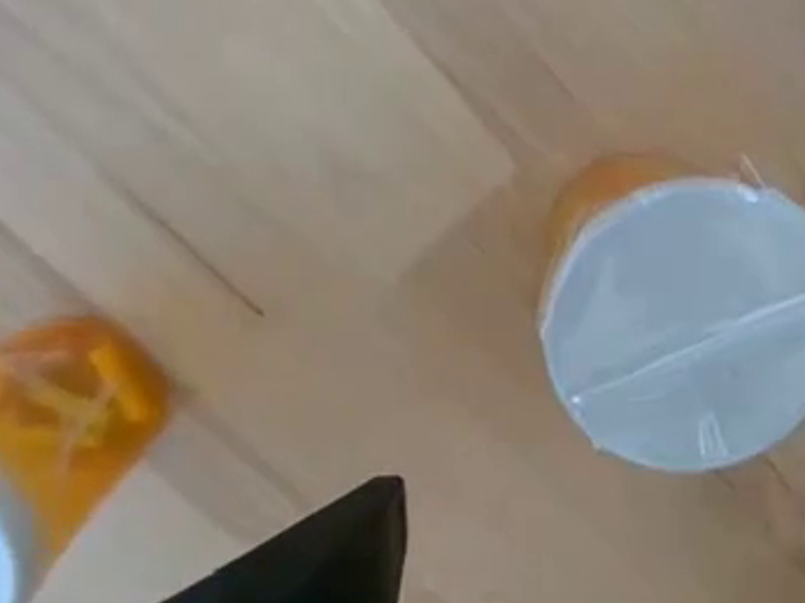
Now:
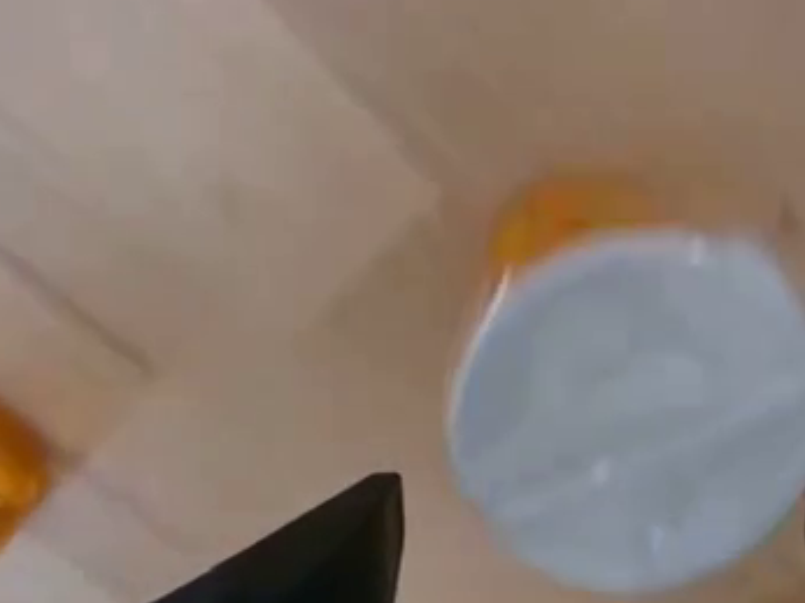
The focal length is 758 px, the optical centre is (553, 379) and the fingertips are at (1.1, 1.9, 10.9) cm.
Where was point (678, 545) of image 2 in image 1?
[718, 436]
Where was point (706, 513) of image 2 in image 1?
[742, 408]
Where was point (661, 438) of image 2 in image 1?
[712, 340]
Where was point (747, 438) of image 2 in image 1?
[780, 342]
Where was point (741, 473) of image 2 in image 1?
[772, 374]
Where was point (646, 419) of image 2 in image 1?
[700, 323]
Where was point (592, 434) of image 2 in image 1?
[658, 334]
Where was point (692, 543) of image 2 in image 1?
[729, 436]
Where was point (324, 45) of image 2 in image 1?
[424, 38]
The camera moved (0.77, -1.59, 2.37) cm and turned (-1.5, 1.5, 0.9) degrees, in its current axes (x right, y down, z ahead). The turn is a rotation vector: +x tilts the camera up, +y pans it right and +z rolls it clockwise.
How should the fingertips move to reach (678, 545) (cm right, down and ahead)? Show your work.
Match in image 1: (718, 436)
Lens distortion: small
Without the rotation = (718, 436) rotated by (1.5, -1.5, -0.9) degrees = (698, 413)
Disparity in y = 413 - 545 = -132 px
Pixels from centre = 413 - 379 = 34 px
Depth = (focal length × move down - pixels from centre × move ahead) / disparity = (758 × (-1.59) - 34 × 2.37) / (-132) = (-1205.22 - 80.58) / (-132) = -1285.8 / (-132) = 9.7 cm
Right of the camera = (x - centre x) × depth / focal length = (678 - 553) × 9.7 / 758 = 1.6 cm
Down from the camera = (y - centre y) × depth / focal length = (545 - 379) × 9.7 / 758 = 2.1 cm
Offset = (right, down, depth) - fingertips = (1.6, 2.1, 9.7) - (1.1, 1.9, 10.9) = (0.5, 0.2, -1.2) cm
Would closing now pinch that exact spot? yes
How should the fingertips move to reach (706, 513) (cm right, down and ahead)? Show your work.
Match in image 1: (742, 408)
Lens distortion: small
Without the rotation = (742, 408) rotated by (1.5, -1.5, -0.9) degrees = (721, 385)
Disparity in y = 385 - 513 = -128 px
Pixels from centre = 385 - 379 = 6 px
Depth = (focal length × move down - pixels from centre × move ahead) / disparity = (758 × (-1.59) - 6 × 2.37) / (-128) = (-1205.22 - 14.22) / (-128) = -1219.44 / (-128) = 9.5 cm
Right of the camera = (x - centre x) × depth / focal length = (706 - 553) × 9.5 / 758 = 1.9 cm
Down from the camera = (y - centre y) × depth / focal length = (513 - 379) × 9.5 / 758 = 1.7 cm
Offset = (right, down, depth) - fingertips = (1.9, 1.7, 9.5) - (1.1, 1.9, 10.9) = (0.8, -0.2, -1.4) cm
Would closing now pinch that exact spot? yes
